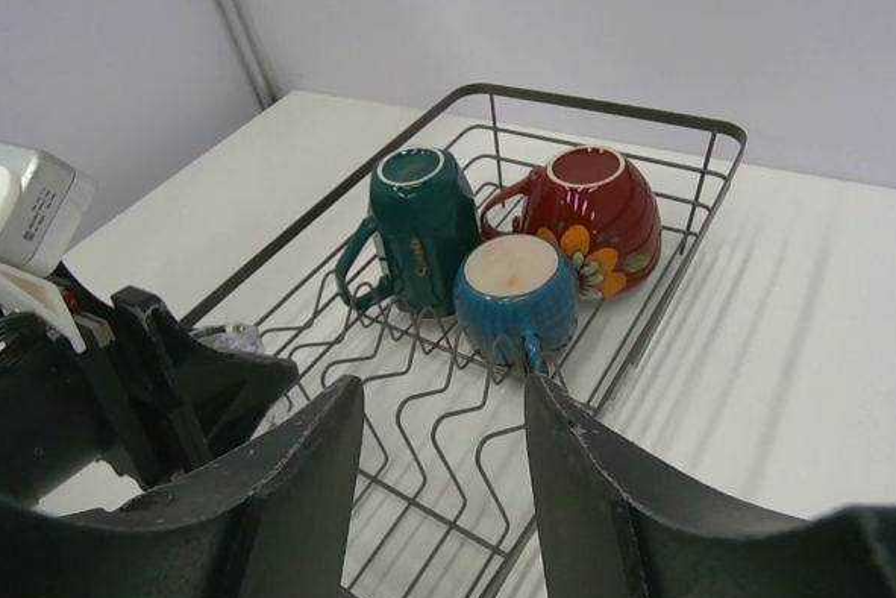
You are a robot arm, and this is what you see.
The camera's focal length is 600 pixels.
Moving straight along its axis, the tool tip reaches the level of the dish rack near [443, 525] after 0.05 metres.
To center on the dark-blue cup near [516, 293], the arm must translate right.
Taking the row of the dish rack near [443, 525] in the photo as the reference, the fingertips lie above it.
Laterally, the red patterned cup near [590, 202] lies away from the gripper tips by 0.10 metres right.
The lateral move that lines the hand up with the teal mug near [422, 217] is 0.02 metres left.
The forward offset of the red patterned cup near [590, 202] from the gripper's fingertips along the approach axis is 0.24 metres.
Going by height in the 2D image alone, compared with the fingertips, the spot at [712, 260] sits higher.
